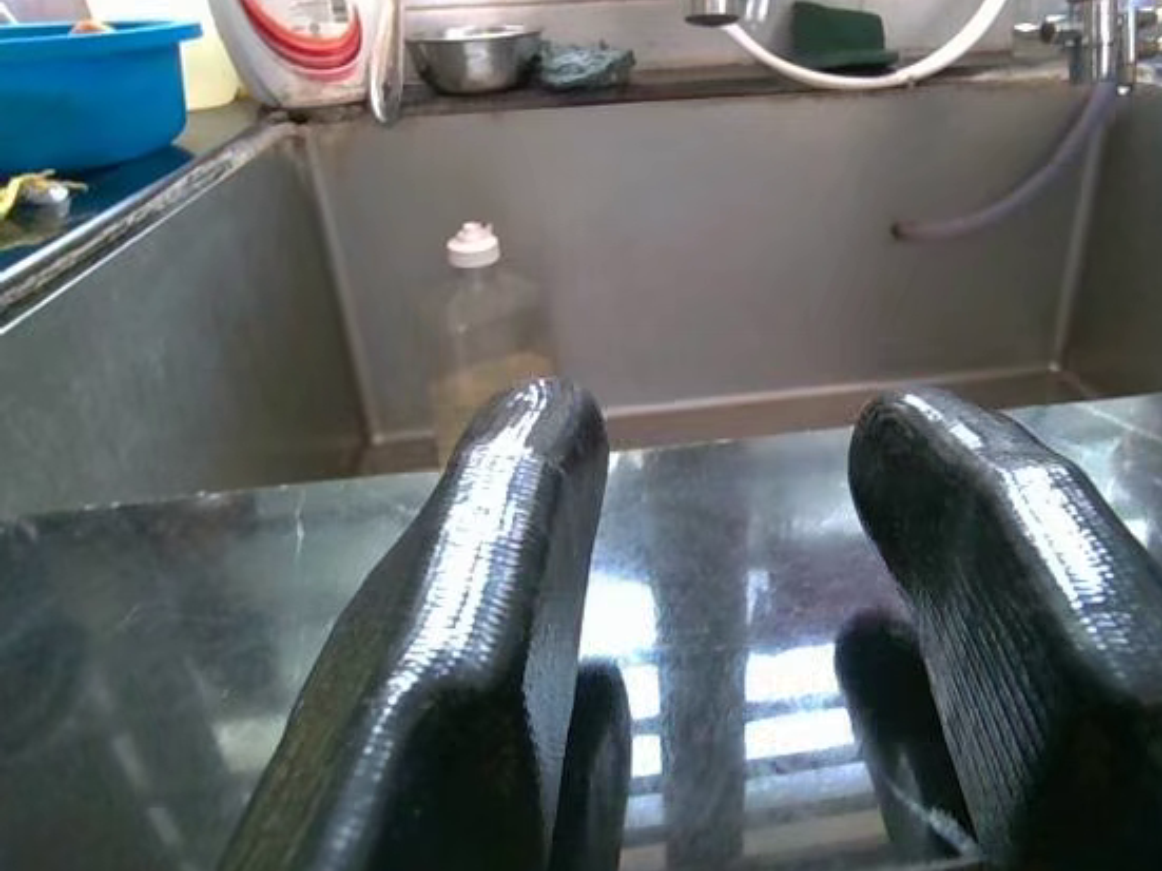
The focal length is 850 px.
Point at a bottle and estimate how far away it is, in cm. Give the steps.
Position in the image: (494, 349)
Endpoints: (436, 340), (549, 347)
Size in pixels = √((549 - 436)² + (347 - 340)²) = 113 px
True size ≈ 6.9 cm
Distance = focal length × true size / size in pixels = 850 × 6.9 / 113 = 51.9 cm
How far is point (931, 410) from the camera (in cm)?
8.7
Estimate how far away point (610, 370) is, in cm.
59.3
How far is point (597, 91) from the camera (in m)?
0.52
